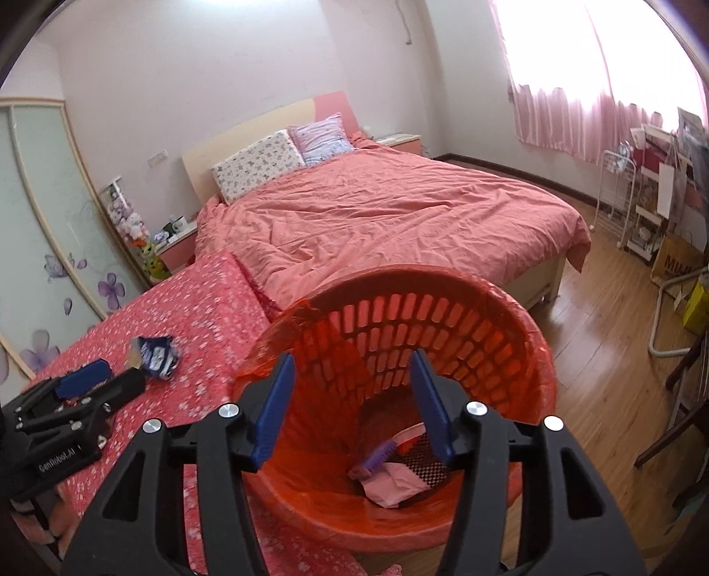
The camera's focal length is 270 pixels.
### What is the distance between the camera and the point at (565, 326)? Round it. Spell it out.
Eighty-nine centimetres

### please estimate depth for the point at (191, 155)
Round it. Spell it out.
One hundred sixty-seven centimetres

### Which is the closer of the two, the point at (122, 324) or the point at (360, 229)?
The point at (122, 324)

### At what distance from the camera does the point at (298, 424) appear? Round it. Spell it out.
Twenty-six centimetres

